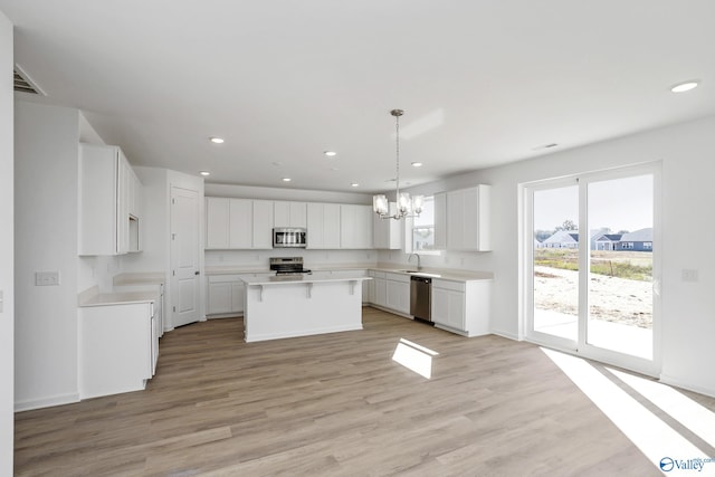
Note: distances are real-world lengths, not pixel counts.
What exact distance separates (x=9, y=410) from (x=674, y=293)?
540 cm

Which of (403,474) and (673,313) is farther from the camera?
(673,313)

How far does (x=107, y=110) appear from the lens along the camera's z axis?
332 centimetres

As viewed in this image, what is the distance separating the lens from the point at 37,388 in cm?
314

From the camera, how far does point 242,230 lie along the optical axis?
725cm

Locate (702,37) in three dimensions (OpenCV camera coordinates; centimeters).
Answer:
(196, -114, 208)

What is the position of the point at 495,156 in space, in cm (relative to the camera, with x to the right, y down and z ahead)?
(189, -112, 503)

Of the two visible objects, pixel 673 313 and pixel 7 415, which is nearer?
pixel 7 415

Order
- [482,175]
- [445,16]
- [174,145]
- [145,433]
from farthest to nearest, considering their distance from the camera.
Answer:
[482,175], [174,145], [145,433], [445,16]

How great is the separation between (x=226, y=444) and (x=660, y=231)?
4.54 meters

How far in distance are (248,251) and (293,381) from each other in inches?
171

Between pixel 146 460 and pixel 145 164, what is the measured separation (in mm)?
4553

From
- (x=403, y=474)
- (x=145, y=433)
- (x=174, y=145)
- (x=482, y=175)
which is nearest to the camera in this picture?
(x=403, y=474)

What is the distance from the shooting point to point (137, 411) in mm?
3098

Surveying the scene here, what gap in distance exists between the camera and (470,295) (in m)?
5.58

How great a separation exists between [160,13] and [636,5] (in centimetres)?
241

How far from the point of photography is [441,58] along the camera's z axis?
7.75 feet

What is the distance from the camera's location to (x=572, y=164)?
461 centimetres

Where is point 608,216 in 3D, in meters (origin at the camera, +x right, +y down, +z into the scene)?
(2.99, -0.27, 4.36)

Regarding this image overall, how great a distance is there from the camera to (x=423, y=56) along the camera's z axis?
2.34m

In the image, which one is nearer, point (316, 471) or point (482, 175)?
point (316, 471)

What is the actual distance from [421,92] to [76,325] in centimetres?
359

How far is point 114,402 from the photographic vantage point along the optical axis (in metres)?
3.26
